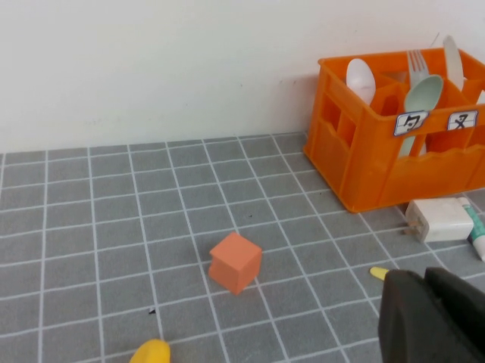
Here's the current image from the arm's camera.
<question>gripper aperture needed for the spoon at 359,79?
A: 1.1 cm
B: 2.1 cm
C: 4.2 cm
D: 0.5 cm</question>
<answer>C: 4.2 cm</answer>
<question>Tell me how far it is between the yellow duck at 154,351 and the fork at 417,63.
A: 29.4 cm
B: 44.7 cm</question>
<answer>B: 44.7 cm</answer>
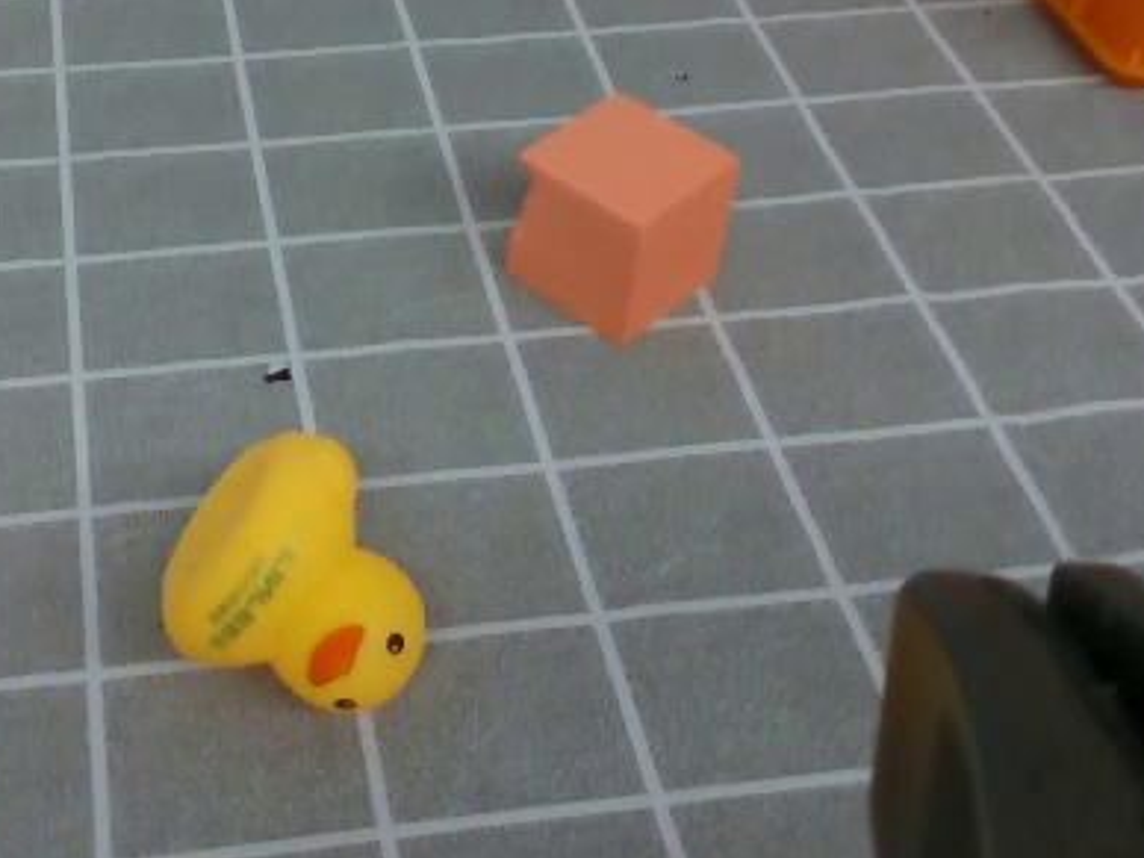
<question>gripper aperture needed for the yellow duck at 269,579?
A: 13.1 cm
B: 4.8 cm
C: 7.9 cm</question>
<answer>B: 4.8 cm</answer>
